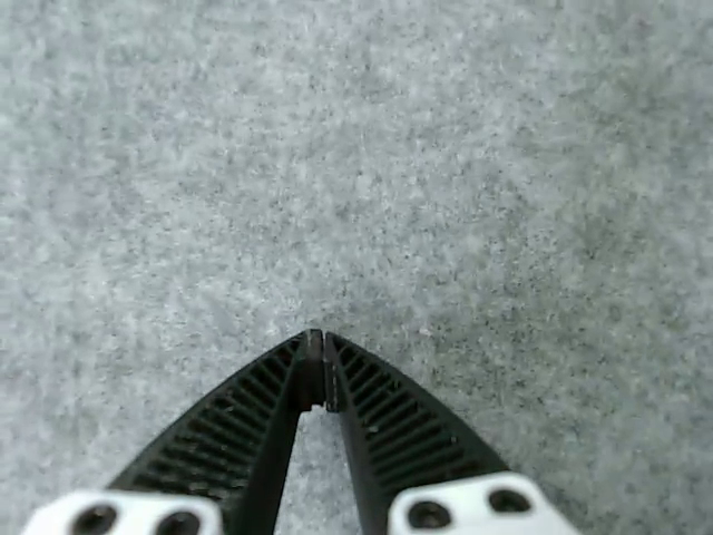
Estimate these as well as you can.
distance camera to the spot at (373, 227) (mm):
116
the spot at (540, 299) camera depth (mm):
112
distance the spot at (373, 227) to the spot at (105, 152) (mm):
67
line length the spot at (599, 153) to the spot at (650, 300) (mm):
34
the spot at (650, 300) depth value (mm):
111
direct distance the spot at (563, 312)–the spot at (540, 299) (mm):
5
